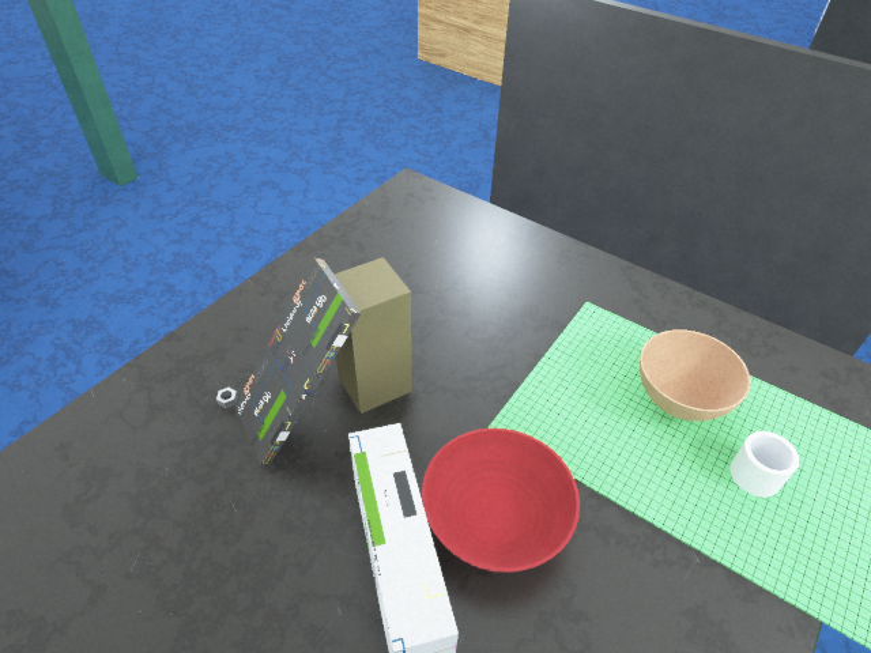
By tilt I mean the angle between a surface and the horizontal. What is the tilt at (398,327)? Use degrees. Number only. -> 90
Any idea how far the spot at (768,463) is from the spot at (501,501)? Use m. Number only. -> 0.282
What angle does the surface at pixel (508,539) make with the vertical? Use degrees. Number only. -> 88
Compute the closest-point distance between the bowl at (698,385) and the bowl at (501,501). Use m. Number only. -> 0.129
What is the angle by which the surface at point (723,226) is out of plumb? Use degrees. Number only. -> 0
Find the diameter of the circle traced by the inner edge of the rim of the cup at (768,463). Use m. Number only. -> 0.040
